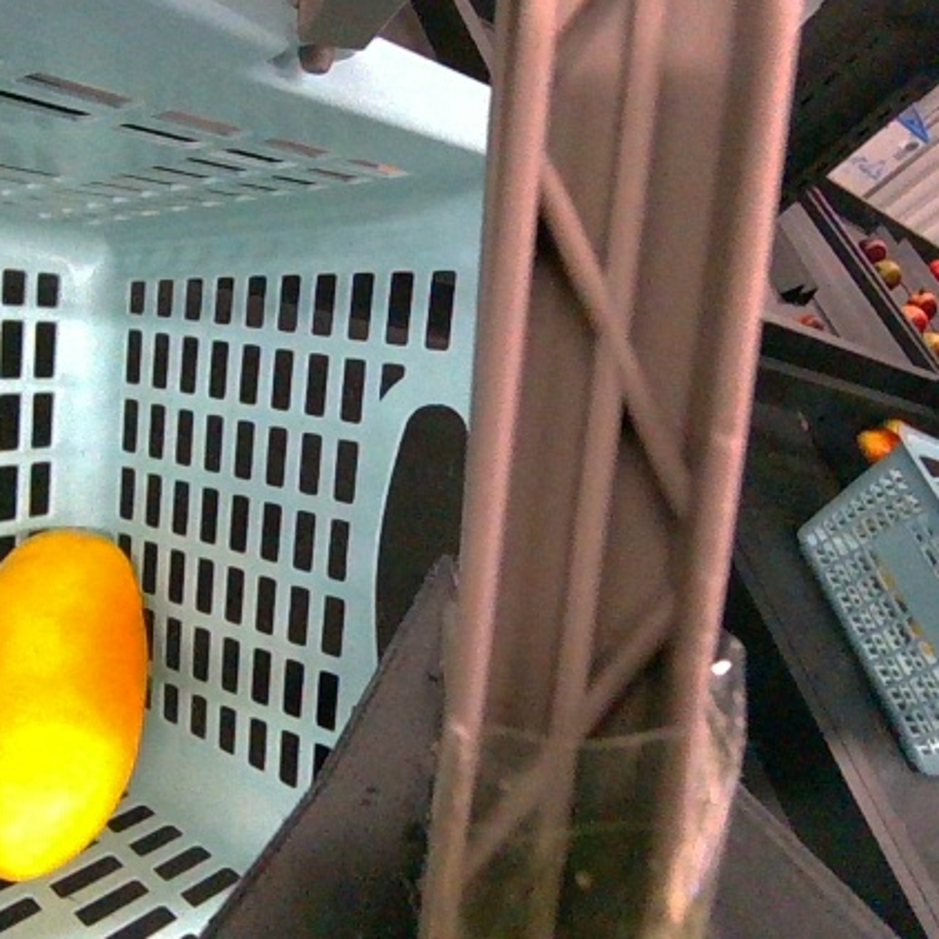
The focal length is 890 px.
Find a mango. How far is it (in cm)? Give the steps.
Position in the image: (54, 700)
Endpoints: (54, 529), (54, 871)
Apparent size = 871 - 529 = 342 px
Physical size ≈ 11.4 cm
Distance from the camera = focal length · physical size / apparent size = 890 · 11.4 / 342 = 29.7 cm
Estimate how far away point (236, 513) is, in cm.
31.2
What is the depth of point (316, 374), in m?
0.28
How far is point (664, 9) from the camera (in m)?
0.06
